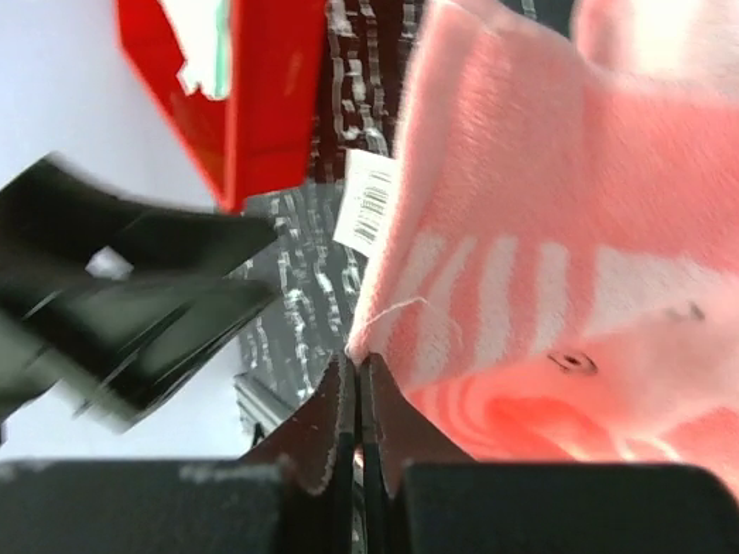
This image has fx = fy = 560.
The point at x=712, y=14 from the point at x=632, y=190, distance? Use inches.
2.6in
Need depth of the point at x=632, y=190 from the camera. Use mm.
196mm
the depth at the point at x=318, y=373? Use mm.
579mm
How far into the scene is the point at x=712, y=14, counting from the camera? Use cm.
19.4cm
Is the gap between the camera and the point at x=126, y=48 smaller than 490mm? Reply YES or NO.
NO
